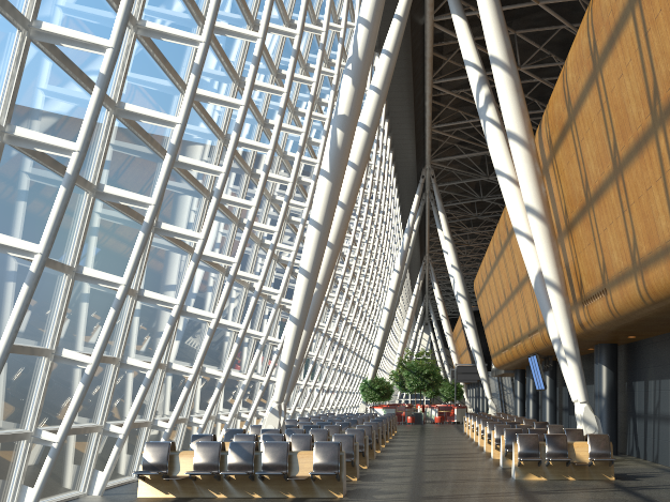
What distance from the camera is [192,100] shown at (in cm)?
1306

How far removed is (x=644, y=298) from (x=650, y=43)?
483 cm

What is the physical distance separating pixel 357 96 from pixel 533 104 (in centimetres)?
3260

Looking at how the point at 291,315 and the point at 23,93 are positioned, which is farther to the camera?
the point at 291,315

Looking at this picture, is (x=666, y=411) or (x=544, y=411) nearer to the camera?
(x=666, y=411)

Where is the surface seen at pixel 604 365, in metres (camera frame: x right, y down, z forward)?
(7.28, 3.06, 25.02)

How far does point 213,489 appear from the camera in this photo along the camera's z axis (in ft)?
48.3

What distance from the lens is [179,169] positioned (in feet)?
53.5

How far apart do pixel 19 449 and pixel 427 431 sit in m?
30.9

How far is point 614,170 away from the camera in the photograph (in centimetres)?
1579

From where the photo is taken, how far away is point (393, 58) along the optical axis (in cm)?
2658

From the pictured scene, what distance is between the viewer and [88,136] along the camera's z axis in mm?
10243

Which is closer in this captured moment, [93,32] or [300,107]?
[93,32]

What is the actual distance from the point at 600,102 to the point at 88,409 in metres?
9.56

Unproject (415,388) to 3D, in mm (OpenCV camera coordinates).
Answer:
(4619, 7877, 54014)

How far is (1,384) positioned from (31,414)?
1152 millimetres

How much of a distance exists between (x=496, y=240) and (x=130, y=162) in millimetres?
22785

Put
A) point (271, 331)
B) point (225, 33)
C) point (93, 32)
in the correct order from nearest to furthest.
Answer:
point (93, 32), point (225, 33), point (271, 331)

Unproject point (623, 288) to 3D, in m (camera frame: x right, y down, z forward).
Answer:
(5.24, 0.66, 16.95)

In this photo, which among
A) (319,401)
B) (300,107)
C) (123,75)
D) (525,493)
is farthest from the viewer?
(319,401)

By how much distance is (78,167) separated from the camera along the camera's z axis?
10215 millimetres

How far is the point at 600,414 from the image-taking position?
81.7 ft

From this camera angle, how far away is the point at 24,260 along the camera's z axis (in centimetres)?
1155
